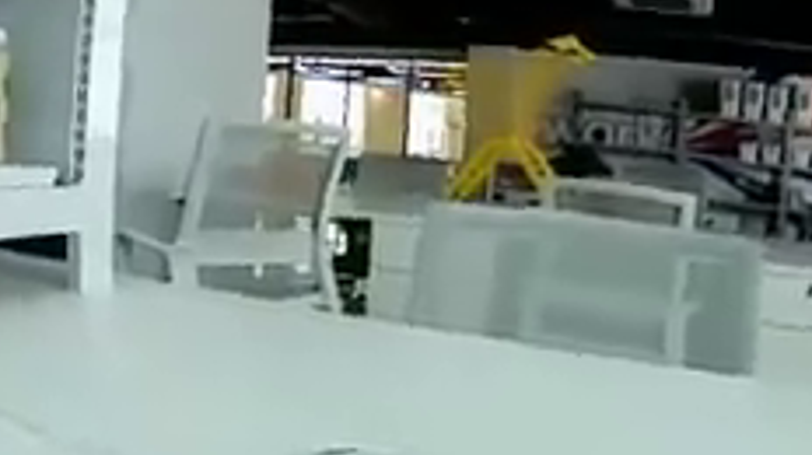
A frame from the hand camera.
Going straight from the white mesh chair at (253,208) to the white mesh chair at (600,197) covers 94.3 cm.
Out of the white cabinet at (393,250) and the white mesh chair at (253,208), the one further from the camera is the white cabinet.
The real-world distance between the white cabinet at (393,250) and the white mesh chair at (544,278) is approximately 140.7 cm.
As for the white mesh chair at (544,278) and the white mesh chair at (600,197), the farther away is the white mesh chair at (600,197).
